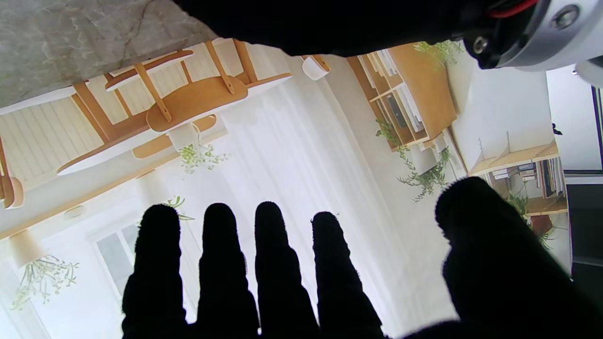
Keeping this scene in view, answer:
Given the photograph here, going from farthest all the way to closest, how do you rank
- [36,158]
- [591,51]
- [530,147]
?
[530,147] → [36,158] → [591,51]

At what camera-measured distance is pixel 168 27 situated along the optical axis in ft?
1.186

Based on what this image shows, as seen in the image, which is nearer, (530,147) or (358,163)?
(358,163)

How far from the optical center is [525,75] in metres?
0.744

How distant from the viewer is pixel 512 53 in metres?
0.140

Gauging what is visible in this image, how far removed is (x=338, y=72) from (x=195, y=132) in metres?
0.305

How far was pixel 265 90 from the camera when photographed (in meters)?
0.478

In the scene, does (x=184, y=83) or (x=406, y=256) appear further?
(x=406, y=256)

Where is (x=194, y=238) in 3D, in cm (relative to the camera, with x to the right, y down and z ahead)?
(-16.4, 10.9, 42.0)

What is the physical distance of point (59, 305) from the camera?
1.262 feet

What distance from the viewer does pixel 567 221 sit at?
83.0cm

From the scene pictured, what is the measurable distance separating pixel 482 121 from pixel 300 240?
23.33 inches

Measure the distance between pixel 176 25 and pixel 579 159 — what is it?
2.911 m

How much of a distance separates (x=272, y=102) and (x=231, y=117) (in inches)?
3.26

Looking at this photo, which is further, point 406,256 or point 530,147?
point 530,147

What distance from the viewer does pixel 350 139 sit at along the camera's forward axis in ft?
1.668

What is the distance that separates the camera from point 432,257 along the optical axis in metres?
0.534

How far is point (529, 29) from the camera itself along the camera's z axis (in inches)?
5.06

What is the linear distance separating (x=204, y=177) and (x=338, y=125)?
268mm

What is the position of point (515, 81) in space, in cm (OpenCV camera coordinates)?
(63.1, -25.9, 72.7)

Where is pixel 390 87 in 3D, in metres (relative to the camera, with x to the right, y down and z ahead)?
(0.206, -0.182, 0.554)

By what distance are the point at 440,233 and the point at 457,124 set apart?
0.913ft

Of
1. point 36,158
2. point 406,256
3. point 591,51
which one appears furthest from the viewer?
point 406,256
